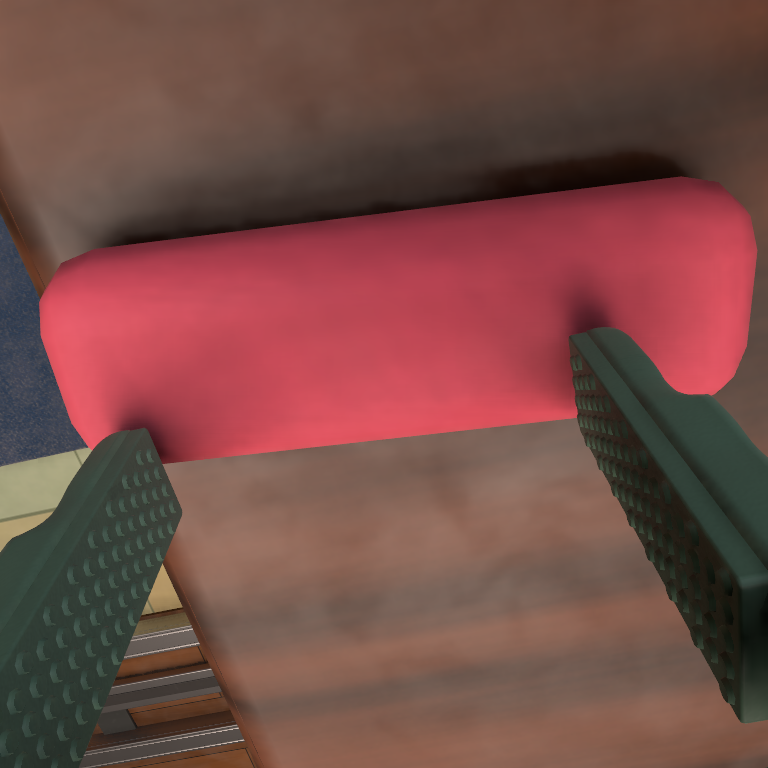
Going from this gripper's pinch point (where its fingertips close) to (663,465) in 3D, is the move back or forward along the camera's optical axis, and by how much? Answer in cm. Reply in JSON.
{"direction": "back", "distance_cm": 5.4}

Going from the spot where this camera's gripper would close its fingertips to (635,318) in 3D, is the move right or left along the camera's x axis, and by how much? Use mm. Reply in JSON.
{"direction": "right", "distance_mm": 53}

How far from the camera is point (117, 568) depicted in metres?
0.12

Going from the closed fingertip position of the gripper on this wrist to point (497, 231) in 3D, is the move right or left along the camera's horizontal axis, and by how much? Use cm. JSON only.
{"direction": "right", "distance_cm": 2.6}

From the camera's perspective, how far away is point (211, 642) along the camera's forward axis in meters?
0.21

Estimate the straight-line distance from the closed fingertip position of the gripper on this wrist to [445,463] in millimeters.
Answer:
47

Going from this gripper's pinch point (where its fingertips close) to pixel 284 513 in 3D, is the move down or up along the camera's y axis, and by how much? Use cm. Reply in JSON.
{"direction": "down", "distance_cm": 2.8}

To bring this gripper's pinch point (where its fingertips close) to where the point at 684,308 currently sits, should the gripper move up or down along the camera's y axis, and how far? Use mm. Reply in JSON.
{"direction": "up", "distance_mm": 22}

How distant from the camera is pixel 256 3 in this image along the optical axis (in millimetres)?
140

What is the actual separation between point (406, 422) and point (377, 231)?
40mm

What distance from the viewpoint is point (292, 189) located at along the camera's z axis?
0.509ft

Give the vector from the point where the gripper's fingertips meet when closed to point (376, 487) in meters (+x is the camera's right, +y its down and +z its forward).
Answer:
(0.002, 0.020, 0.043)

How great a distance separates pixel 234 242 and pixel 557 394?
73mm

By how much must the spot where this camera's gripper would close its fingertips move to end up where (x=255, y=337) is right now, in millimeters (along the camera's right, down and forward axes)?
(-21, -17, -8)

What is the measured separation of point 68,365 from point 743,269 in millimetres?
135

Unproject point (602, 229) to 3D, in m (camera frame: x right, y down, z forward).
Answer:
(0.042, -0.029, 0.134)

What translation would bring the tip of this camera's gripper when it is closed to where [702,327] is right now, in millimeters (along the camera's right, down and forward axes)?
(67, -19, -7)

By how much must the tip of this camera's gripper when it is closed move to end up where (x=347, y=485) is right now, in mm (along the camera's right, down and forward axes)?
(-6, 20, 43)

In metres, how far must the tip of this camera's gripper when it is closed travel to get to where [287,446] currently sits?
0.02

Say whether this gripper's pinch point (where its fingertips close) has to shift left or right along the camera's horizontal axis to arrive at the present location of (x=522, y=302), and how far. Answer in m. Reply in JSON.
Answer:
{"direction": "right", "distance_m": 0.031}
